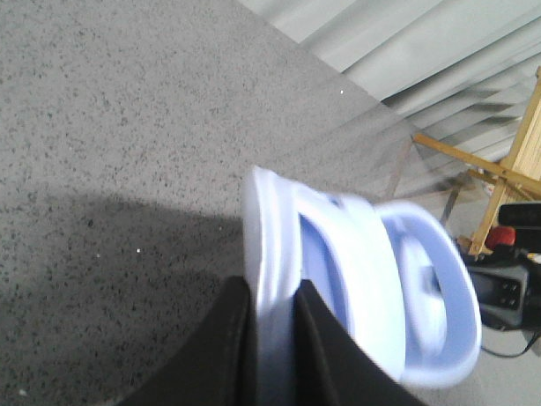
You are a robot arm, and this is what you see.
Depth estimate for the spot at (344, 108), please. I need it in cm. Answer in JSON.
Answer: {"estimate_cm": 65.9}
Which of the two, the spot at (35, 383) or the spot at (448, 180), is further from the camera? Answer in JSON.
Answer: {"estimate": "spot at (448, 180)"}
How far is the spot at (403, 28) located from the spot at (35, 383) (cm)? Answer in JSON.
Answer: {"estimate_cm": 65.4}
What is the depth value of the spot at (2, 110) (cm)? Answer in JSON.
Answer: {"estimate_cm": 22.8}
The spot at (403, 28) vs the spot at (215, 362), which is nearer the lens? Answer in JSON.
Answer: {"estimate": "spot at (215, 362)"}
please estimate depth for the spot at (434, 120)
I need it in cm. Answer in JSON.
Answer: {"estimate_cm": 94.2}
